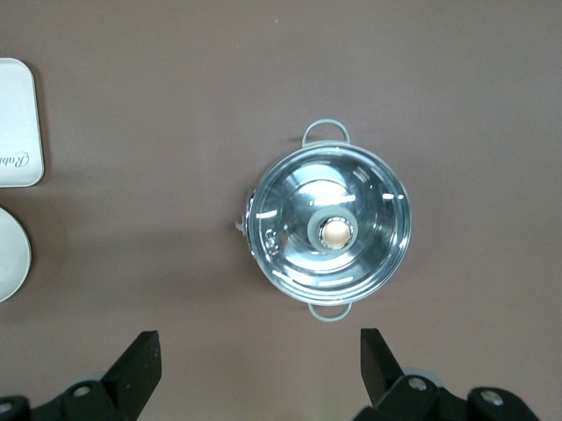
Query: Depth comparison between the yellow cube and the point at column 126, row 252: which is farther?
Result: Not visible
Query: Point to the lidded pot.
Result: column 329, row 231
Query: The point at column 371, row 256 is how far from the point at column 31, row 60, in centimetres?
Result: 67.7 cm
